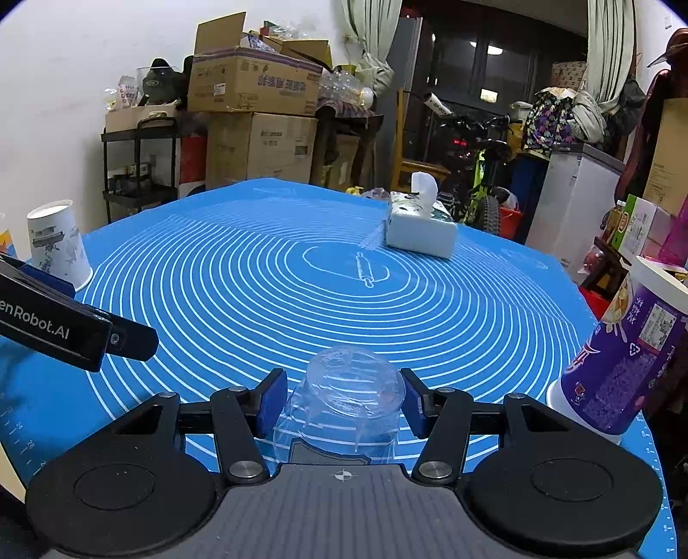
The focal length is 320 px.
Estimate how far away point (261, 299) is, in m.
0.263
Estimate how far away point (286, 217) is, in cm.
45.9
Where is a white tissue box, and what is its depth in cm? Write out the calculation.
Position in the image: (414, 231)
Edge pixels: (387, 217), (457, 232)
Span in the image = √((457 − 387)² + (232 − 217)²) = 72 px
Actual span ≈ 9.2 cm
Depth = focal length × actual span ÷ span in the image = 320 × 9.2 ÷ 72 = 40.9 cm
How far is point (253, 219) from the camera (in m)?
0.434
